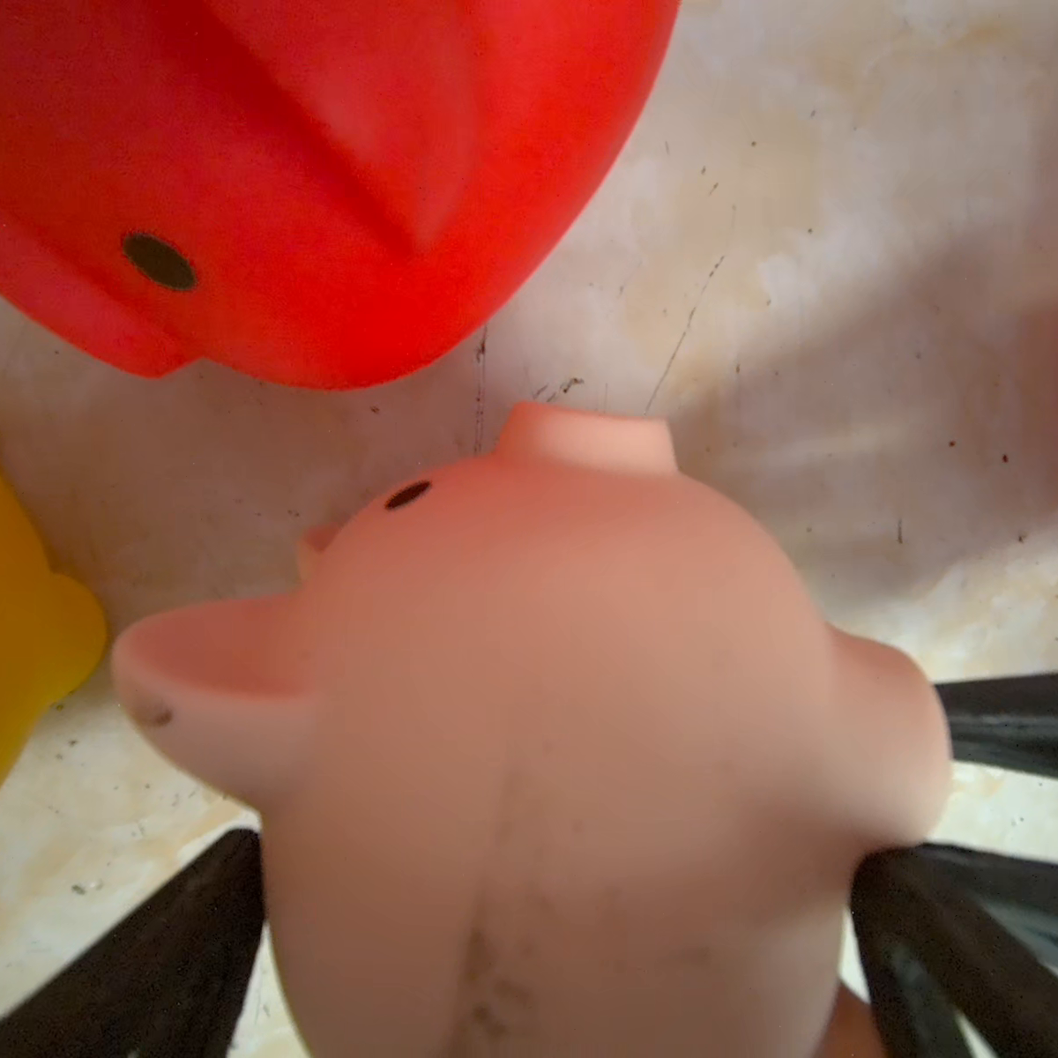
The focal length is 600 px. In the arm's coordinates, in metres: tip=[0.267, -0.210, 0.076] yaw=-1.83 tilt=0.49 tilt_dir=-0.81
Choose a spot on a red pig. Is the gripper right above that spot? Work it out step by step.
Red pig: pixel (274, 189)
Going straight down, the gripper lands at: (550, 860)
Gap right in the image: about -0.036 m
Gap up in the image: about 0.084 m
Image right, in the arm's axes = (cos(yaw), sin(yaw)) = (cos(-1.83), sin(-1.83)) = (-0.256, -0.967)
Image up, in the arm's axes = (-sin(yaw), cos(yaw)) = (0.967, -0.256)
Move = gap right * image right + gap up * image up = -0.036 * (-0.256, -0.967) + 0.084 * (0.967, -0.256) = (0.090, 0.013) m
New position = tip + move = (0.267, -0.210) + (0.090, 0.013) = (0.357, -0.197) m
Length of the move = sqrt(0.090^2 + 0.013^2) = 0.091 m
Lined up (within 0.02 m)? 0.091 >= 0.02, so no
